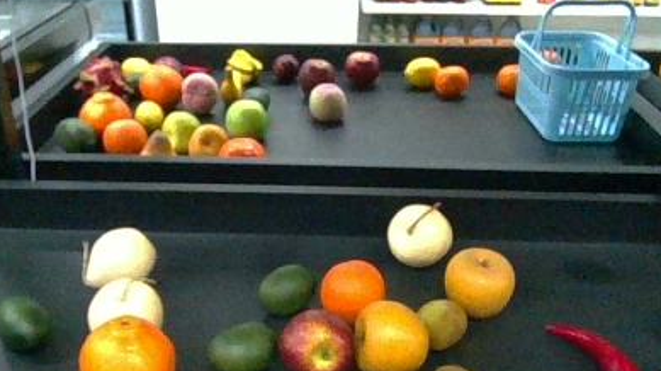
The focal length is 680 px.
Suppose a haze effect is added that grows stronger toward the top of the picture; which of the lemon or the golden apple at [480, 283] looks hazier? the golden apple
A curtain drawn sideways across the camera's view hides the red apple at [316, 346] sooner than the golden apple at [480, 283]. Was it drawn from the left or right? left
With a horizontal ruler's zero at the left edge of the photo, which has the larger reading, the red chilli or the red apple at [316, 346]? the red chilli
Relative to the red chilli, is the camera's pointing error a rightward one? no
